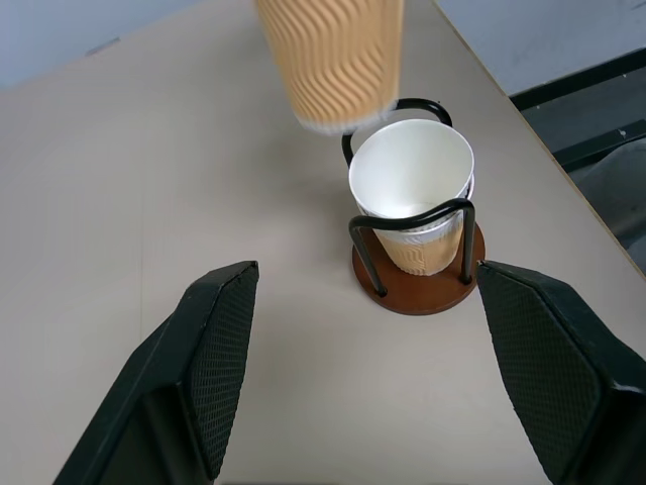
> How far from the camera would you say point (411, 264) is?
27.2cm
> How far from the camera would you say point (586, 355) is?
6.2cm
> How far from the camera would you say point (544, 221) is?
30.3cm
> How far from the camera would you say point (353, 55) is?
15.4cm
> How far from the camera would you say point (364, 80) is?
16.5cm
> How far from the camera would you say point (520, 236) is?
30.3cm
